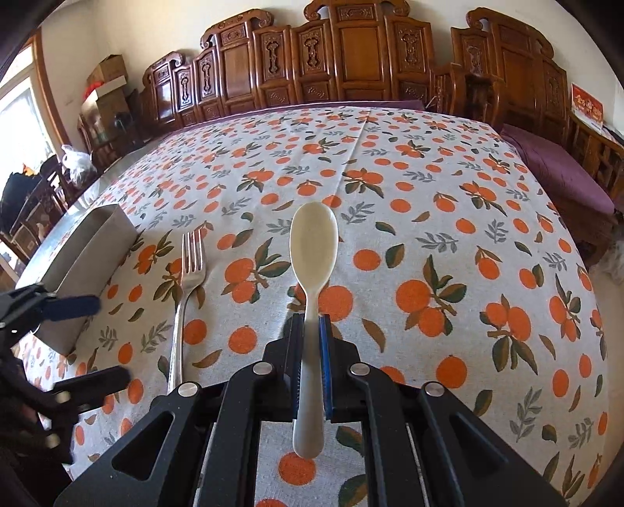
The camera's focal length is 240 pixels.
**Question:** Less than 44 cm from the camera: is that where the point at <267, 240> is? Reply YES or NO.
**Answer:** YES

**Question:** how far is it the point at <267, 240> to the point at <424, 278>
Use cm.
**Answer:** ~13.6 cm

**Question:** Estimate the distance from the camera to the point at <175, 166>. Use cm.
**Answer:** ~42.0 cm

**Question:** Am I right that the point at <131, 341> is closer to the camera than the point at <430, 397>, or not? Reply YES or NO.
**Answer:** NO

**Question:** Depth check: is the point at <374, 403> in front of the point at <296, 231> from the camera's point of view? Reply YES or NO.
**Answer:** YES

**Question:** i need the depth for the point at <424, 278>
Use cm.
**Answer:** ~16.2 cm

